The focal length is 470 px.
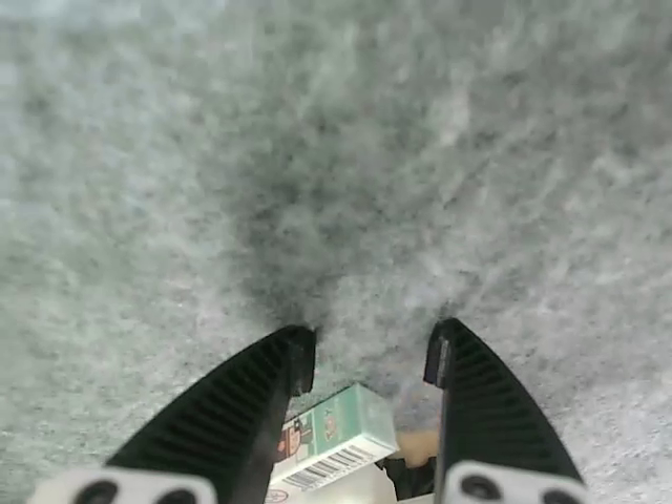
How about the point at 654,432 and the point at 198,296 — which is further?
the point at 654,432

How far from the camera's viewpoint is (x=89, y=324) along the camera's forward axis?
0.108 meters

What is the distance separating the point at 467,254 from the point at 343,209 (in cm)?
3.1

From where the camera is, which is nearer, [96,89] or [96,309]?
[96,89]

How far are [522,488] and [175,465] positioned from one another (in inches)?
2.22

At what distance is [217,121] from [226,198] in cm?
1.6

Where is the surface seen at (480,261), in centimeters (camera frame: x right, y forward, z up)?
(3.0, 10.6, -0.2)

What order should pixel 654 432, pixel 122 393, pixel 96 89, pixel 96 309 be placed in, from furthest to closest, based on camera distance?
pixel 654 432
pixel 122 393
pixel 96 309
pixel 96 89

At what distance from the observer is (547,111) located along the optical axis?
0.083 metres

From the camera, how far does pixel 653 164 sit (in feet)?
0.304

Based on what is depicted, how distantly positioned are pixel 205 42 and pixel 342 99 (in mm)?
23

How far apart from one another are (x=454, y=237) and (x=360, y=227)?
2.1cm

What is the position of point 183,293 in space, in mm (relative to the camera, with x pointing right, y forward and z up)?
(-36, 104, -9)

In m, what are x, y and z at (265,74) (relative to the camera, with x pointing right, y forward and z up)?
(-0.013, 0.075, 0.028)

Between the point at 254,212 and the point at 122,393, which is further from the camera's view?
the point at 122,393

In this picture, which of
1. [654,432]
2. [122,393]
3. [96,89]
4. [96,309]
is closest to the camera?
[96,89]

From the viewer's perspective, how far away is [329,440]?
130mm

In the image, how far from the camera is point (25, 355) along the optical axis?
11.2cm

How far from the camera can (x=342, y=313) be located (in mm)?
114

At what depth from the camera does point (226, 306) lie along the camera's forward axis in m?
0.108

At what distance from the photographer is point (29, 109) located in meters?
0.075

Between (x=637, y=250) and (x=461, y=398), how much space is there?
54 mm

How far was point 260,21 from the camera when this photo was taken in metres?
0.070
